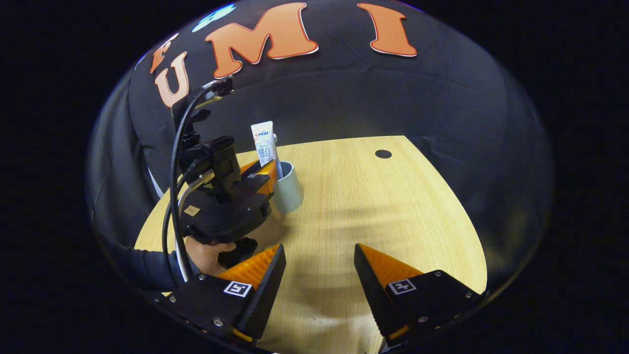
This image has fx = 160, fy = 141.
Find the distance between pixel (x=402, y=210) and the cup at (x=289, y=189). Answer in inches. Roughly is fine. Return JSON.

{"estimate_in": 9}

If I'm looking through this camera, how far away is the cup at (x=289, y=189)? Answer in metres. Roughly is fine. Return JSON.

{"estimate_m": 0.29}

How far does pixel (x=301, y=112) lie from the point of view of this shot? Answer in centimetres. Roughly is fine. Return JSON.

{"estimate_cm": 46}

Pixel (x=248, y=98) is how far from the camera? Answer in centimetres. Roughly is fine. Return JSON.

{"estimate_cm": 41}

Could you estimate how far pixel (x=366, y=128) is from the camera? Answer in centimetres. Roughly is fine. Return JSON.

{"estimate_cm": 50}

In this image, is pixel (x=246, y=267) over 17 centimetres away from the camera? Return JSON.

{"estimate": false}

